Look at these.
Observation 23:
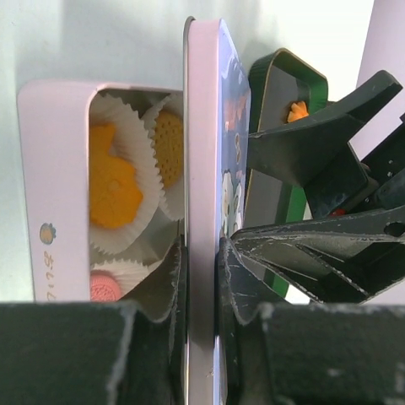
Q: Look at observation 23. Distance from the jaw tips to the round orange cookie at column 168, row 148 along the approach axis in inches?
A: about 3.2 in
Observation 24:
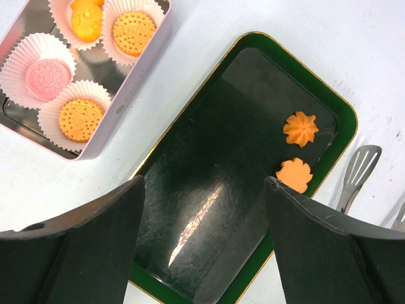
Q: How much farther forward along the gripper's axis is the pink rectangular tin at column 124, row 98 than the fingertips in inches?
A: about 5.1 in
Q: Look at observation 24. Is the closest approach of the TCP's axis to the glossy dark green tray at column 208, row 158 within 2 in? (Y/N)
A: N
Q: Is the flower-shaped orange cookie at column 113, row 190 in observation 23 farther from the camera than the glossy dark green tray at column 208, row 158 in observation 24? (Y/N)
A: N
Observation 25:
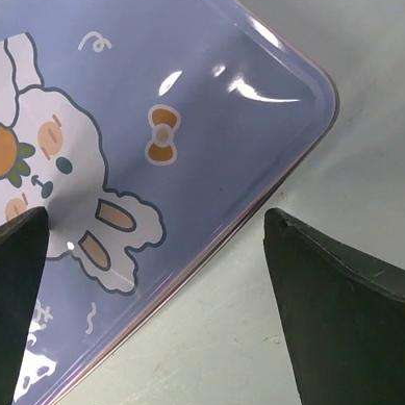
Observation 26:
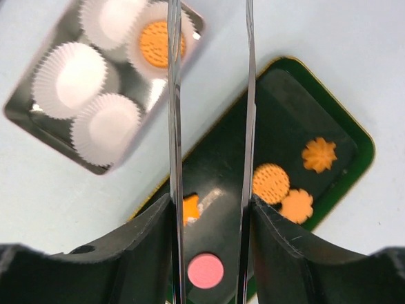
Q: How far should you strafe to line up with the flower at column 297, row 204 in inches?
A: 4.2 in to the right
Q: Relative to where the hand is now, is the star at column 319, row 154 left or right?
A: right
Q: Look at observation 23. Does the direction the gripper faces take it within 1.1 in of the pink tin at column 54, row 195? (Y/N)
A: N
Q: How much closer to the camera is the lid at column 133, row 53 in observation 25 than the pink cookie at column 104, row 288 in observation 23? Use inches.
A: 2.8 in
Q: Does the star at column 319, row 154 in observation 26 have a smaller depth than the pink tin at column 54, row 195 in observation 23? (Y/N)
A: N
